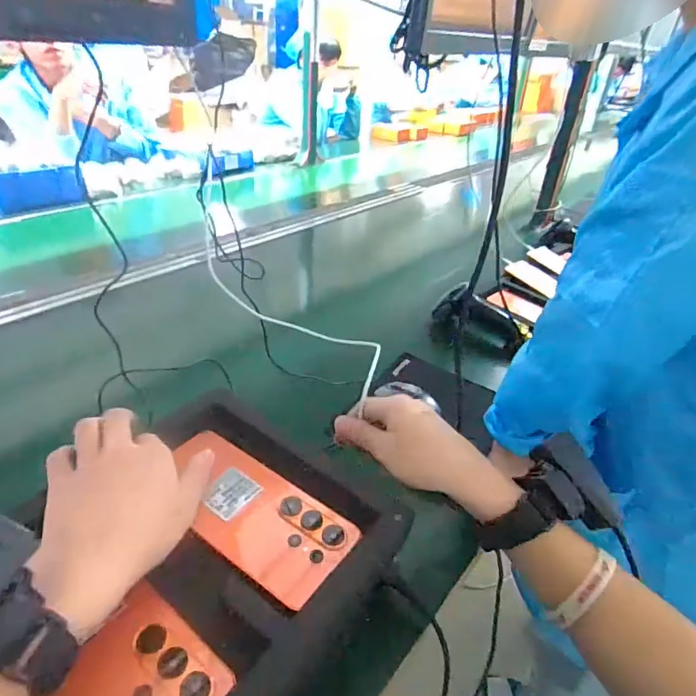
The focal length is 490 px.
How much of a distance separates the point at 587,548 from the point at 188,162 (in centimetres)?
161.4

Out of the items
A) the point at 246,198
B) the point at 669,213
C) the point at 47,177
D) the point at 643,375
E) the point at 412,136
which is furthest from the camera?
the point at 412,136

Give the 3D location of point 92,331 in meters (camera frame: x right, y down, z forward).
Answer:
(-1.183, -0.075, 2.253)

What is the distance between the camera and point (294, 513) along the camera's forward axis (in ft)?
1.218

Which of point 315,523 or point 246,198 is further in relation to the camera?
point 246,198

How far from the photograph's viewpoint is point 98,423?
1.142 ft

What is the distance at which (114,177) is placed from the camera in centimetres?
147.5

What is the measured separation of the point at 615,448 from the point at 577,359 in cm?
11.7

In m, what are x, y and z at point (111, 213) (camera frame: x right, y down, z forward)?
(-0.673, -0.381, 1.383)

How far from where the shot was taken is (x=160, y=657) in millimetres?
281

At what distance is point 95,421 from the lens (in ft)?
1.143

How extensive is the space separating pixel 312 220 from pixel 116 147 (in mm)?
788

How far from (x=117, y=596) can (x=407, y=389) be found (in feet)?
1.622

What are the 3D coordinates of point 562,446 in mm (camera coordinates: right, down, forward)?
(158, 72, 358)

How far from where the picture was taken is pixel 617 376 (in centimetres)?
48.7

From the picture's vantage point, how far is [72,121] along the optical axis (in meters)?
1.415

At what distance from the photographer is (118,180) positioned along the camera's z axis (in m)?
1.475

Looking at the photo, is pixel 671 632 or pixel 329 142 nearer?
pixel 671 632

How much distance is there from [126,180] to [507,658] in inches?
63.44

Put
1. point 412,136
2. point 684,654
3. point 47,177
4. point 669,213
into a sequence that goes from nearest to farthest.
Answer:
point 684,654 → point 669,213 → point 47,177 → point 412,136

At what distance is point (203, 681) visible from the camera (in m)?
0.276

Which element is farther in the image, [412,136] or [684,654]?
[412,136]

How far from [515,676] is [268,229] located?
1152 millimetres
